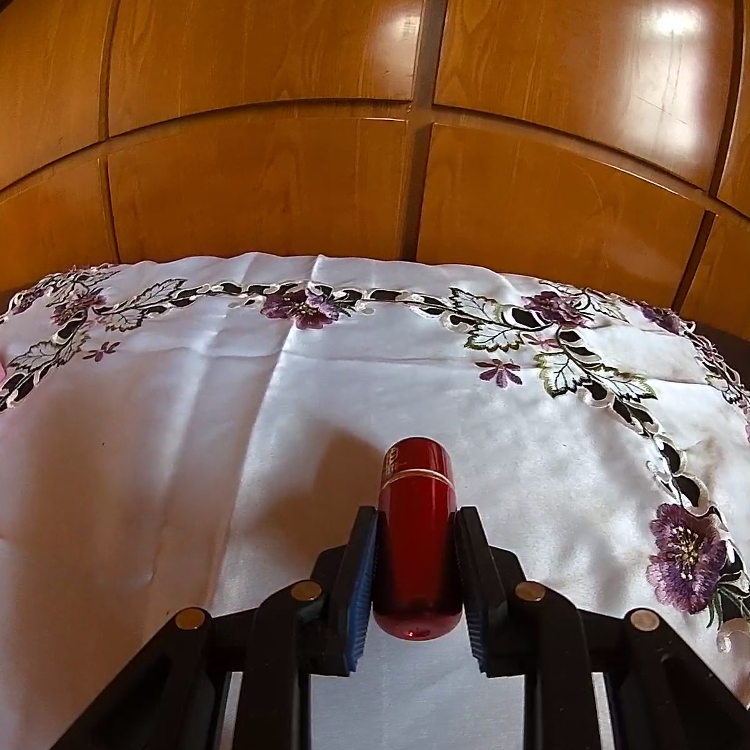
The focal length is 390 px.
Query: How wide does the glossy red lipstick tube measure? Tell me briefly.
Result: The span of the glossy red lipstick tube from edge to edge is 0.02m.
